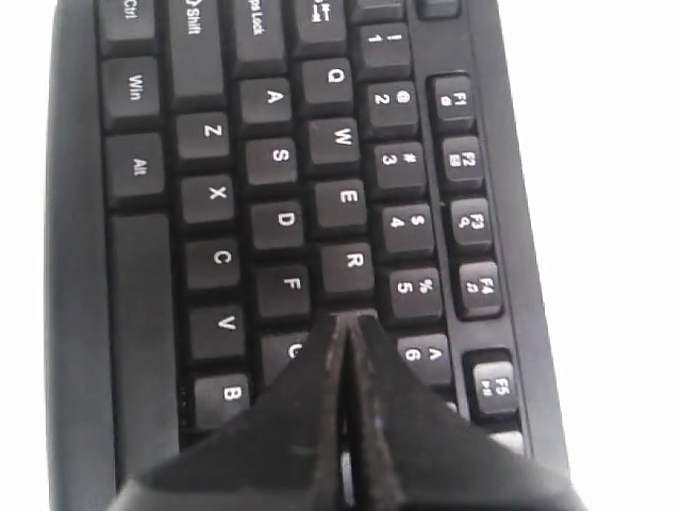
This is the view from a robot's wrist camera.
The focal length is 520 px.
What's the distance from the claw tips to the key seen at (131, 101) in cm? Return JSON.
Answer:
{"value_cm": 10.0}
